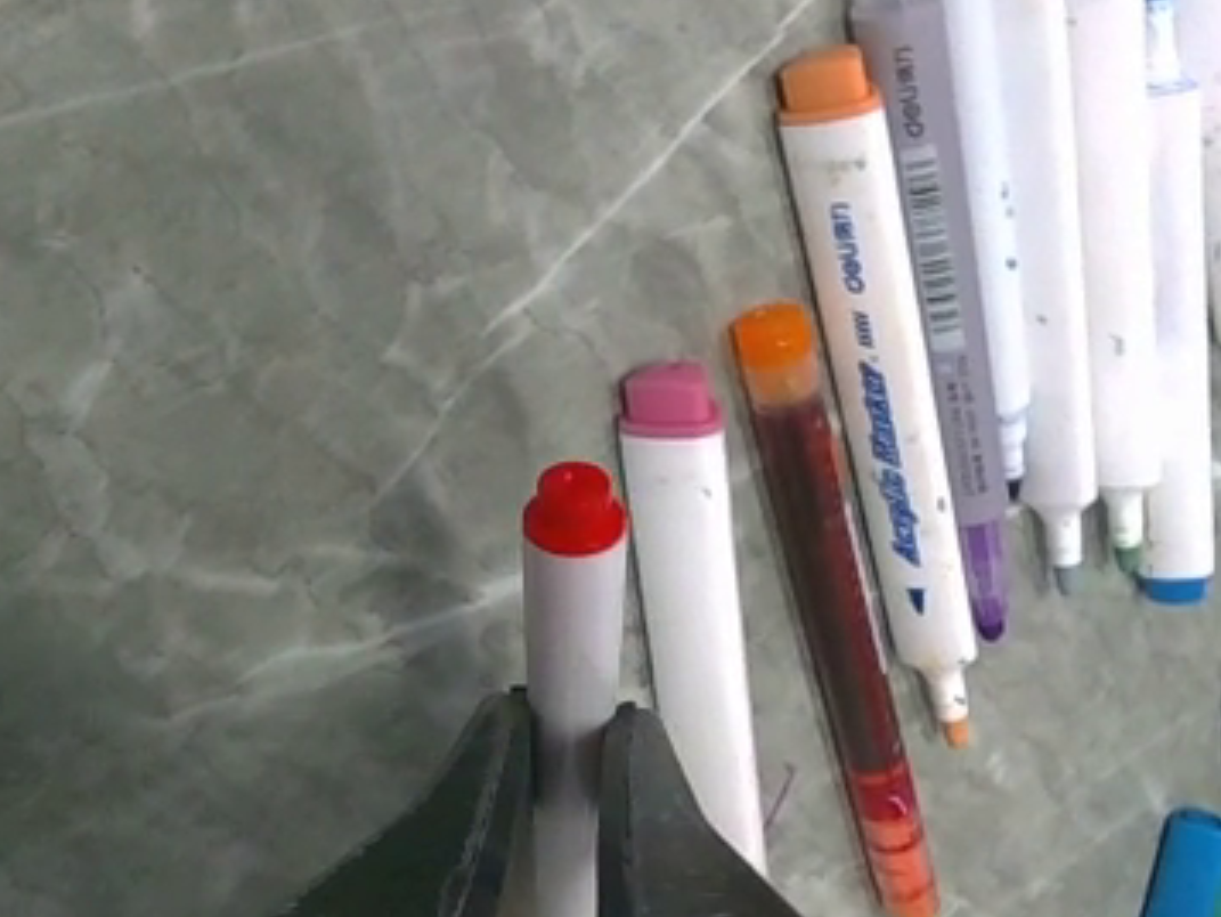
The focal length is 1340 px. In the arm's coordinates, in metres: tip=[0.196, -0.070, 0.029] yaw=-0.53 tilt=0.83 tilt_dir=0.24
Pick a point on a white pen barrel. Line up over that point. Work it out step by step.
White pen barrel: at (566, 641)
Going straight down, the gripper lands at: (473, 665)
Offset right in the picture: about -0.008 m (measured in the arm's xy plane; from this camera angle, the point appears right of the landing spot)
Offset up in the picture: about 0.016 m
Picture right, in the arm's axes = (cos(yaw), sin(yaw)) = (cos(-0.53), sin(-0.53)) = (0.863, -0.506)
Picture up, in the arm's axes = (-sin(yaw), cos(yaw)) = (0.506, 0.863)
Move = offset right * picture right + offset up * picture up = -0.008 * (0.863, -0.506) + 0.016 * (0.506, 0.863) = (0.001, 0.018) m
New position = tip + move = (0.196, -0.070) + (0.001, 0.018) = (0.197, -0.052) m
Distance to move = sqrt(0.001^2 + 0.018^2) = 0.018 m
Lined up to begin with (within 0.02 m)? 0.018 < 0.02, so yes
